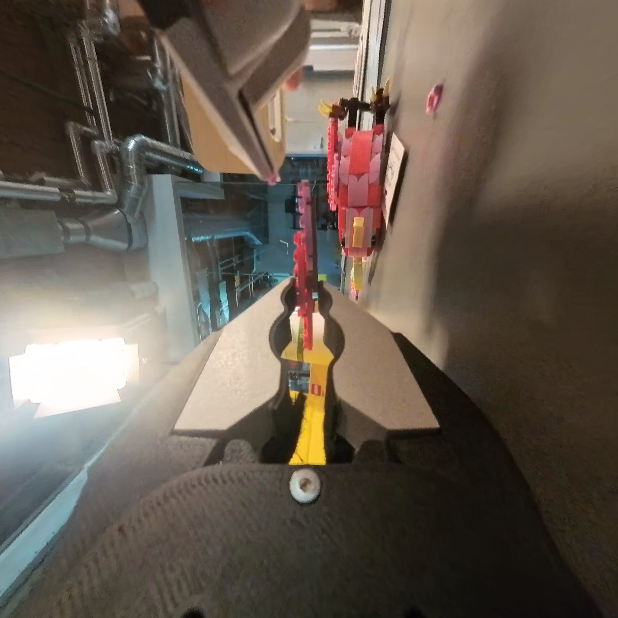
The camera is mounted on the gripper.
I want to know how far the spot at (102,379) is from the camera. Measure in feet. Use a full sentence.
The estimated depth of the spot at (102,379) from the camera is 3.3 ft.
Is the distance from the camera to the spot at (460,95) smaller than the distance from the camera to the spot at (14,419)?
yes
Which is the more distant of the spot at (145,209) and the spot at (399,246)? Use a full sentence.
Between the spot at (145,209) and the spot at (399,246), the more distant from the lens is the spot at (145,209).
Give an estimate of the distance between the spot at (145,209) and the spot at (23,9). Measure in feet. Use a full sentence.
The vector from the spot at (145,209) to the spot at (23,9) has a length of 5.0 ft.
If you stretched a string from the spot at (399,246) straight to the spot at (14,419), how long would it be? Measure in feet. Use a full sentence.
distance from the spot at (399,246) to the spot at (14,419) is roughly 9.9 ft
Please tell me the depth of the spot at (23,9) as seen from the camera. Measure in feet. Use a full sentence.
Measured from the camera, the spot at (23,9) is 6.5 ft away.
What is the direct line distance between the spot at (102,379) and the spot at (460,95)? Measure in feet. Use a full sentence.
The real-world distance between the spot at (102,379) and the spot at (460,95) is approximately 4.2 ft.
